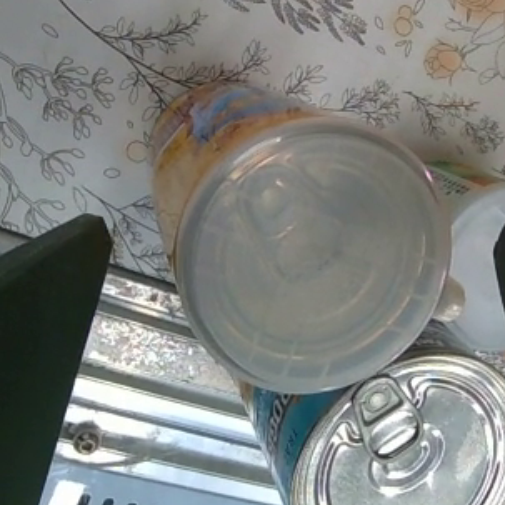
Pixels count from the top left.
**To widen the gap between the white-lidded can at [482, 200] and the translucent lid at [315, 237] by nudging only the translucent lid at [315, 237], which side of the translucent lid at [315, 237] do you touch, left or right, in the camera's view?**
right

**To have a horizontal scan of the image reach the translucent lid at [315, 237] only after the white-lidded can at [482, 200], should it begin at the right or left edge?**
right

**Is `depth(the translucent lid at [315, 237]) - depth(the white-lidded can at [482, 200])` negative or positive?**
negative

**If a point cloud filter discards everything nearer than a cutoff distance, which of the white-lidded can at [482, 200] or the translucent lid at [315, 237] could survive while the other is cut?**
the white-lidded can

